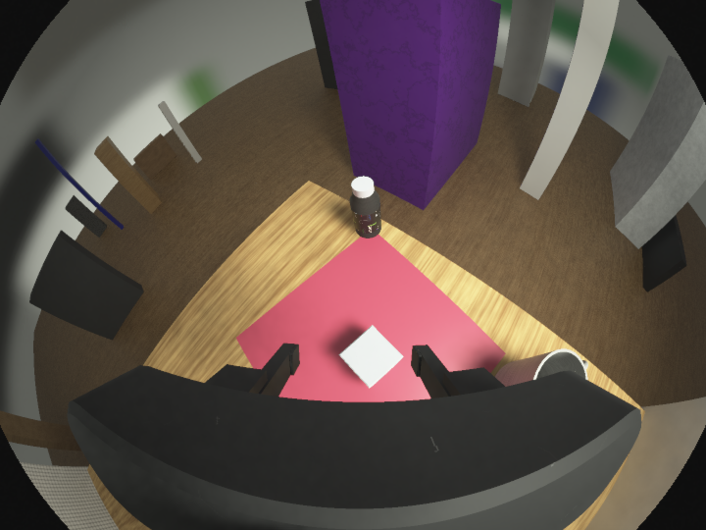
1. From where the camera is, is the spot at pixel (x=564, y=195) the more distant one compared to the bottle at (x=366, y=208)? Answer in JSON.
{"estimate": true}
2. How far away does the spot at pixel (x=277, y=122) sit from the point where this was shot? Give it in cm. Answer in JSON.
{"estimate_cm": 197.8}
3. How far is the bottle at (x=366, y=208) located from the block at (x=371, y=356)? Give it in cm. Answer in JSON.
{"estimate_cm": 19.6}
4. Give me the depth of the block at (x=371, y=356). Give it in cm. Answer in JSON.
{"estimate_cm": 26.1}
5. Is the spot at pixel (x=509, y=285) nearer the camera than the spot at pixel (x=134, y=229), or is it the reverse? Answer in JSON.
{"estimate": "spot at pixel (x=509, y=285)"}
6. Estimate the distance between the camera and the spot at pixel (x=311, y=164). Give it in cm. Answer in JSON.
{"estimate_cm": 156.3}
